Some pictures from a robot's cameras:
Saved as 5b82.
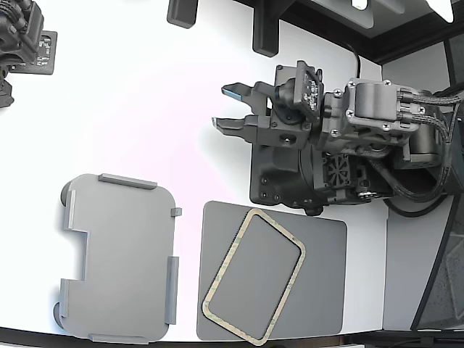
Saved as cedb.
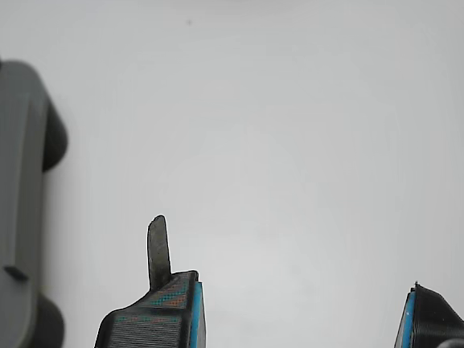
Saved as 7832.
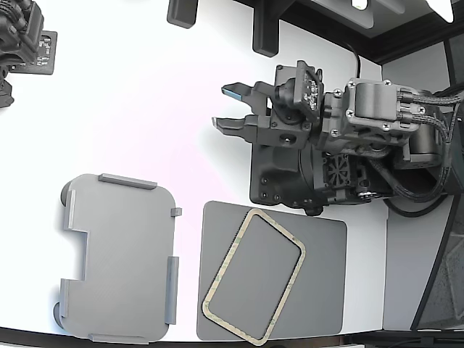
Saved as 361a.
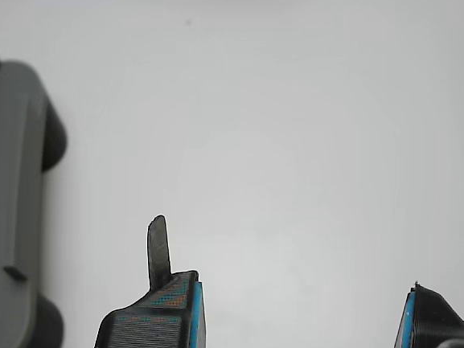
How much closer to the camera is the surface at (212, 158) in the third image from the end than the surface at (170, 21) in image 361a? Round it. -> 0.05 meters
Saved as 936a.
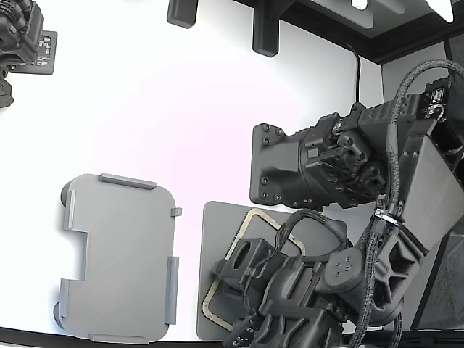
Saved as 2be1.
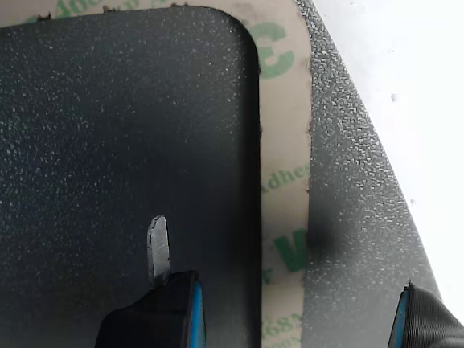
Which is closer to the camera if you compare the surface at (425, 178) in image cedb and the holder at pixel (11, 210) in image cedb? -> the holder at pixel (11, 210) in image cedb
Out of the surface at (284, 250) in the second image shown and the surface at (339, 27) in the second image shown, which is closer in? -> the surface at (284, 250) in the second image shown
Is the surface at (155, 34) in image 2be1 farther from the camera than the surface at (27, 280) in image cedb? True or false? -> false
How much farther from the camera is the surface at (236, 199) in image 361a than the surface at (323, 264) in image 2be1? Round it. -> 0.16 meters
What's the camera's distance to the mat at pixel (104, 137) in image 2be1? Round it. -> ~0.12 meters
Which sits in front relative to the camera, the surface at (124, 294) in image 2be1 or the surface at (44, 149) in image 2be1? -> the surface at (44, 149) in image 2be1
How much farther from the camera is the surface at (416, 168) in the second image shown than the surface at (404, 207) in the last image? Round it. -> 0.17 meters
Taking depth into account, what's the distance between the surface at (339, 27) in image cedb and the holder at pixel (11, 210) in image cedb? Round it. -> ~0.24 meters
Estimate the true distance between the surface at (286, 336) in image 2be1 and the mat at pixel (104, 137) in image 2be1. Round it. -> ~0.07 meters
